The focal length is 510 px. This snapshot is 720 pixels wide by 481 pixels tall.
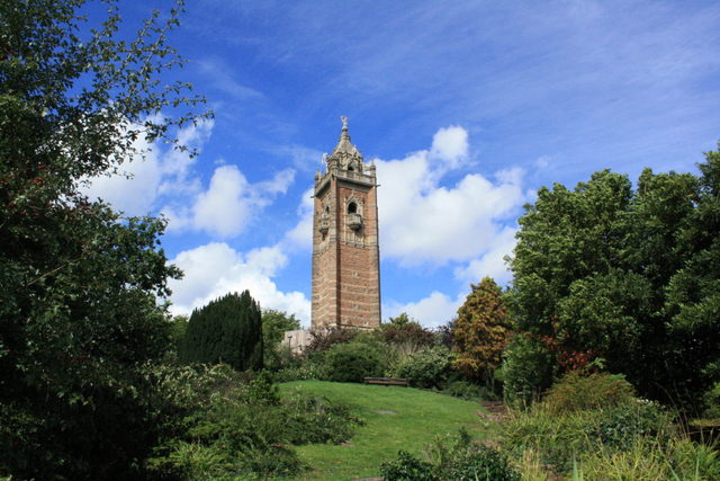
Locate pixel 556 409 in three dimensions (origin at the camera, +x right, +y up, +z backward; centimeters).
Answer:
(442, -380, -1146)

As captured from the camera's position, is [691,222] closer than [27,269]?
No

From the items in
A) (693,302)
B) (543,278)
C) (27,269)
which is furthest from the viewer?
(543,278)

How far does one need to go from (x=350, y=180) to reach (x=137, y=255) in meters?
43.6

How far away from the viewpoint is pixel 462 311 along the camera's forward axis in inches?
985

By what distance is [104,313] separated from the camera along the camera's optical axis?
14.5ft

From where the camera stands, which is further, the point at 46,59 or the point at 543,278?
the point at 543,278

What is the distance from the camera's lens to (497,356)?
22.9 m

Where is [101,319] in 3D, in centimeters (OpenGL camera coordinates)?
(-227, -69, -448)

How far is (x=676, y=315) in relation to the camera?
1141 cm

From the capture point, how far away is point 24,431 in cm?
531

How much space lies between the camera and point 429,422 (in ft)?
45.2

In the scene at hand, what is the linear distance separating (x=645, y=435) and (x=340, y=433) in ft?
19.8

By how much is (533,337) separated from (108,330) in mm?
14210

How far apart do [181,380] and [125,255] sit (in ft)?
17.6

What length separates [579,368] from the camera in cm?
1479

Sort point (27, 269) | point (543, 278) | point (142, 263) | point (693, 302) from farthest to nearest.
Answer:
point (543, 278) > point (693, 302) > point (142, 263) > point (27, 269)

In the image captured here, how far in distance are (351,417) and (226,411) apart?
405cm

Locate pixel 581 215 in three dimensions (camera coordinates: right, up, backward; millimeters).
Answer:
(6833, 765, -15734)

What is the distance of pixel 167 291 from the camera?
5.68 meters

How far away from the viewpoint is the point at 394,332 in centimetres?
2911

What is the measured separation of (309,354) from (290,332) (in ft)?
35.5

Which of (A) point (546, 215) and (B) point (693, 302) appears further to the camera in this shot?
(A) point (546, 215)
